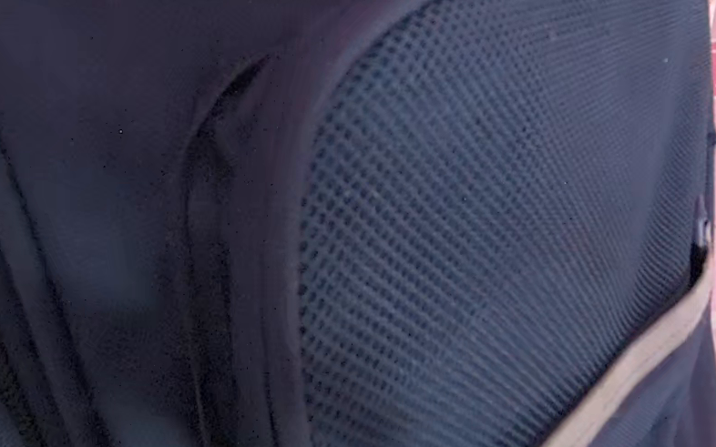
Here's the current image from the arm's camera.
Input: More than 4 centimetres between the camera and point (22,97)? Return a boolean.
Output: True
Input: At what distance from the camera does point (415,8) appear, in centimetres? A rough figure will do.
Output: 9 centimetres from the camera.
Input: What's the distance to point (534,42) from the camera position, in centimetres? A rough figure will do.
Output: It's about 12 centimetres away.
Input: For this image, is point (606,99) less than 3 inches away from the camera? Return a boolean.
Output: False
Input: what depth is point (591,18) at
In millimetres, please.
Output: It's 136 millimetres away.
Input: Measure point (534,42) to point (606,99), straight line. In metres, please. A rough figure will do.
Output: It's about 0.04 metres.
